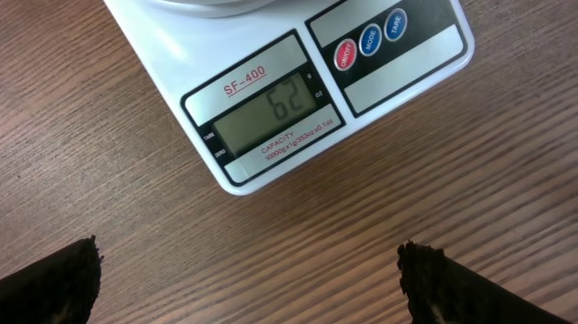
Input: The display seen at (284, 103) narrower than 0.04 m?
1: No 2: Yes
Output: 2
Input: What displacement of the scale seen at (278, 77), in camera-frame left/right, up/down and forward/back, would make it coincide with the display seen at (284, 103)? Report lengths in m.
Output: 0.003 m right; 0.013 m down; 0.003 m forward.
